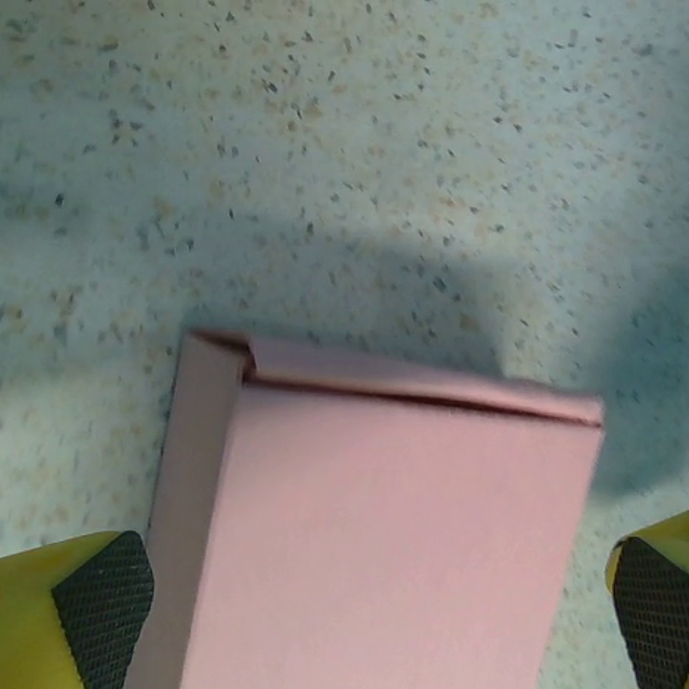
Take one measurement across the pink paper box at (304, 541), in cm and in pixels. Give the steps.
Actual size ≈ 10.7 cm
Endpoints: (153, 516), (561, 584)
Size in the image = √((561 - 153)² + (584 - 516)²) = 414 px
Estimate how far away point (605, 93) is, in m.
0.195
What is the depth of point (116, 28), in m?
0.117
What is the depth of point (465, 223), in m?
0.173
